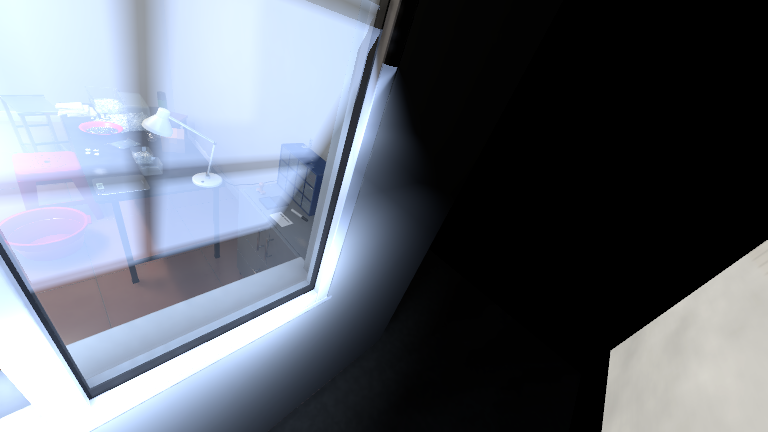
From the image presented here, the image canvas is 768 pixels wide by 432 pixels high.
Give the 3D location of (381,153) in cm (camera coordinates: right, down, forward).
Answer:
(-0.7, -16.6, 72.4)

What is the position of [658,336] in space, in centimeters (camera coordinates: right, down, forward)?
(241.1, 105.8, 239.7)

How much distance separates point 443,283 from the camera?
2.839 meters

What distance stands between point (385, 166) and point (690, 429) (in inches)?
90.99

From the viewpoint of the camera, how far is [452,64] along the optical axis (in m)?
0.715

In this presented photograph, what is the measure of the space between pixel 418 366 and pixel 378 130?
6.264 feet

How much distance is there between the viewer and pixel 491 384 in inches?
82.07

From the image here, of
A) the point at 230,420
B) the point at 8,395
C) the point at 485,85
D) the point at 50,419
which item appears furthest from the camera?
the point at 230,420

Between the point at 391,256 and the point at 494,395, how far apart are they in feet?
5.257

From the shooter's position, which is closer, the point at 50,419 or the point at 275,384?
the point at 50,419

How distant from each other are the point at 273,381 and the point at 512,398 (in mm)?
1832

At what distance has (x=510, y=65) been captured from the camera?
951 millimetres

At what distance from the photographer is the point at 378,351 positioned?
6.607 ft

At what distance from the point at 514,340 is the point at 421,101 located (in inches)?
100.74

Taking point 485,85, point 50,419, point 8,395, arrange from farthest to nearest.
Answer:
1. point 485,85
2. point 8,395
3. point 50,419

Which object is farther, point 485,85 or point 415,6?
point 485,85

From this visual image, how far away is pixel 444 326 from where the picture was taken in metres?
2.391

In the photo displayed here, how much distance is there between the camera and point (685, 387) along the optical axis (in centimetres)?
176.8

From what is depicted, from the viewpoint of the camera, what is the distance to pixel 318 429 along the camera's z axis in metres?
1.531

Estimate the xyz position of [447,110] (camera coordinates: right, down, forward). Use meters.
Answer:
(0.193, -0.321, 0.832)

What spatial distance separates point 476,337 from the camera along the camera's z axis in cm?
240.4

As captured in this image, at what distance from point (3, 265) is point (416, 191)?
0.909 m

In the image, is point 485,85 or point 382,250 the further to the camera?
point 382,250
